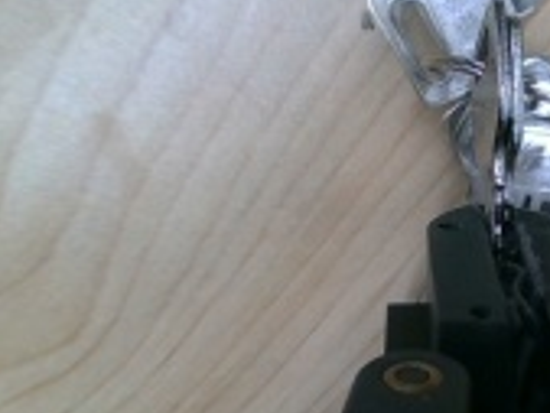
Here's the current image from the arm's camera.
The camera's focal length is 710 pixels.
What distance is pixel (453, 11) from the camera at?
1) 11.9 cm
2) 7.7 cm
1

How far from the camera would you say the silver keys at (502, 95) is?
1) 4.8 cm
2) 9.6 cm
2

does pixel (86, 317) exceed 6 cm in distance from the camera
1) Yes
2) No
1

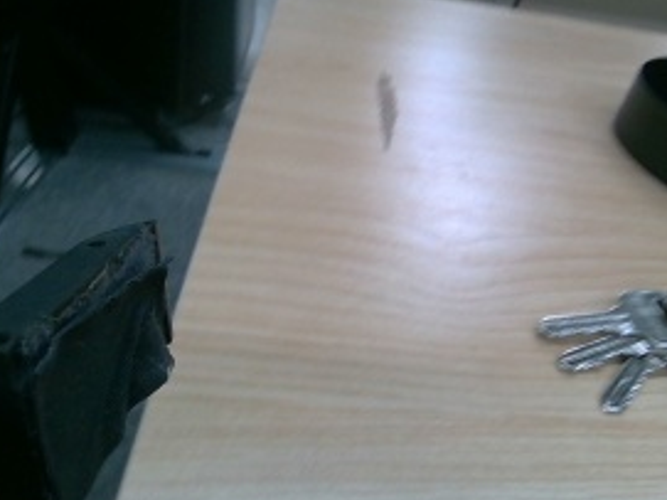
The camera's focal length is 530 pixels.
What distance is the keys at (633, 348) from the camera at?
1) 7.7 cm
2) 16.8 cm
2

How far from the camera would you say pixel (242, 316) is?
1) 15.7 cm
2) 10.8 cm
1

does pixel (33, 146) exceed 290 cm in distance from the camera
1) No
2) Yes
1

